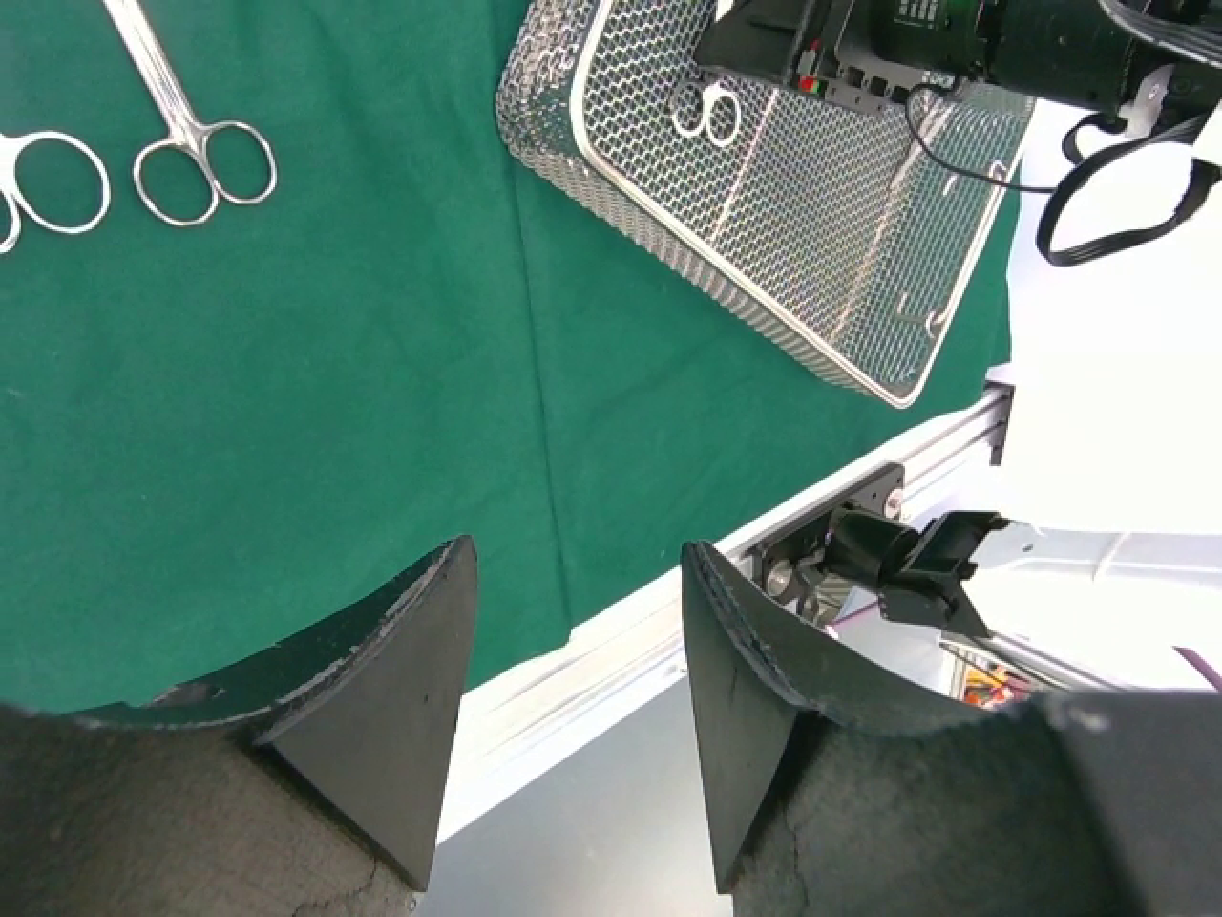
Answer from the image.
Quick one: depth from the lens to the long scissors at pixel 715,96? approx. 40.8 centimetres
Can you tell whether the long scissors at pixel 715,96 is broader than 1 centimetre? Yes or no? yes
